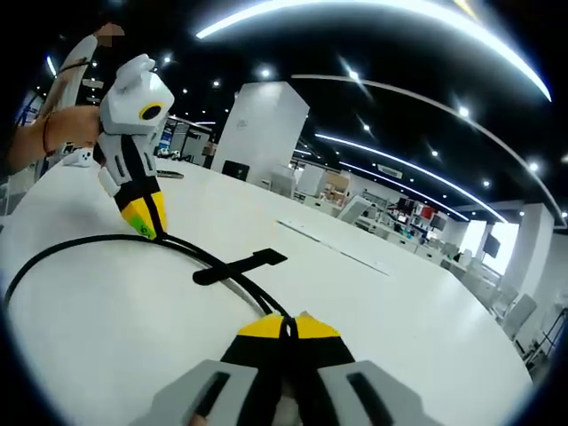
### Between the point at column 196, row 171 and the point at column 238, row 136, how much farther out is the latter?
1.86 m

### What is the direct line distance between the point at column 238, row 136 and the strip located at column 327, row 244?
3.05 m

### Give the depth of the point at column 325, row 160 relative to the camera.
5.27 m

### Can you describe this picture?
A wide-angle view of a large office shows a black cable on a white table, with a gripper at the bottom and a second, hand-held one at the left.

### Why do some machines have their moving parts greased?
Grease reduces friction and wear between parts that rub together.

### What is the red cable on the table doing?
The cable is black, not red, and it curves across the table with a gripper's tips at it.

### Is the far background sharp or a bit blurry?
A bit blurry

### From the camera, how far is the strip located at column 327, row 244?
0.40 m

